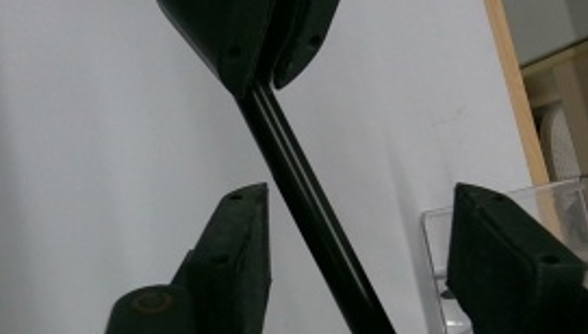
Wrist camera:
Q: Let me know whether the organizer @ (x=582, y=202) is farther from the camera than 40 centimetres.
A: No
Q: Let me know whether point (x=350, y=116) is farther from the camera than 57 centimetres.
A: No
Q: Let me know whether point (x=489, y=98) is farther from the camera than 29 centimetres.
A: Yes
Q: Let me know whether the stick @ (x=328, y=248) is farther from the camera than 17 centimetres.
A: No
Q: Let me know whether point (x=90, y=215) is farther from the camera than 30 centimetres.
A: No
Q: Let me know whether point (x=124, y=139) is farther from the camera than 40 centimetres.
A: No
